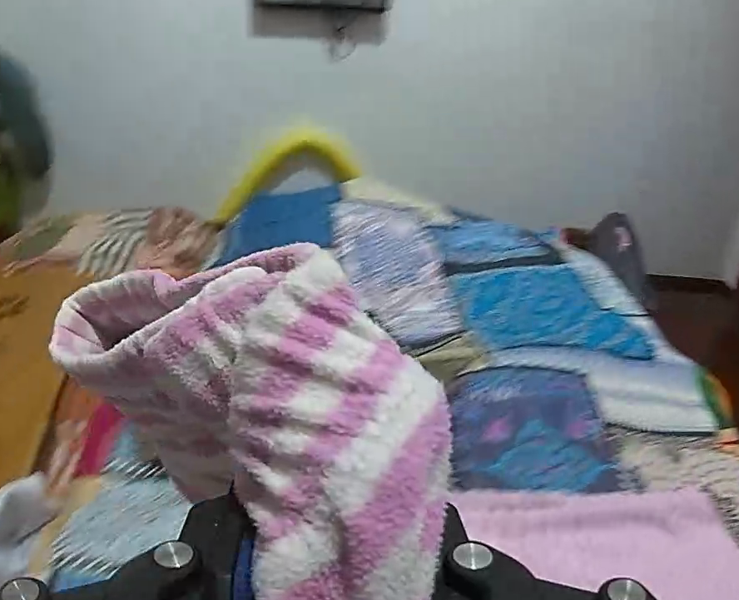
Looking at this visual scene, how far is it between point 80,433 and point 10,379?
0.429ft

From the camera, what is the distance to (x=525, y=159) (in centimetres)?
176.5

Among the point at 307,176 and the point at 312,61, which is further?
the point at 307,176

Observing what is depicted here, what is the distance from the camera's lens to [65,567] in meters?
0.279

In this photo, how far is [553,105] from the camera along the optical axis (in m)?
1.669

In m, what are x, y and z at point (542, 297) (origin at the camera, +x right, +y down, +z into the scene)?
(0.260, -0.006, 0.740)

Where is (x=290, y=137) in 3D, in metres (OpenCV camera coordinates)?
(-0.251, -0.533, 1.602)

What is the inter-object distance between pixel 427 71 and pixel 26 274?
1.327 m

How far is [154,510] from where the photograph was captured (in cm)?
36.7

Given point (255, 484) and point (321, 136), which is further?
point (321, 136)

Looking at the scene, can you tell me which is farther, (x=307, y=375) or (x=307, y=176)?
(x=307, y=176)

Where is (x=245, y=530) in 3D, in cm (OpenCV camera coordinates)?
(-2.2, 4.2, 8.4)

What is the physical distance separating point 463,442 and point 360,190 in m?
0.621

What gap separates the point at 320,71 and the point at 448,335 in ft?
3.759

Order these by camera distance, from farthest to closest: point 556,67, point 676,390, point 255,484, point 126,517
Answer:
point 556,67, point 676,390, point 126,517, point 255,484

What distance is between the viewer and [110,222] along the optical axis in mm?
1034

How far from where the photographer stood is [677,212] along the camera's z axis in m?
1.981

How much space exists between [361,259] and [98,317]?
67.4cm

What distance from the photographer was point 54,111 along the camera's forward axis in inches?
54.45

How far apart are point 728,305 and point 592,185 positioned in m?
1.064

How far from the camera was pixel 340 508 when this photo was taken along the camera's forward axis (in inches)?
3.03

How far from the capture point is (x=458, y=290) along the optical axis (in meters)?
0.788

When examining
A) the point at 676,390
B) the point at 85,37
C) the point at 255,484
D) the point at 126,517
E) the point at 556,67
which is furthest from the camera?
the point at 556,67
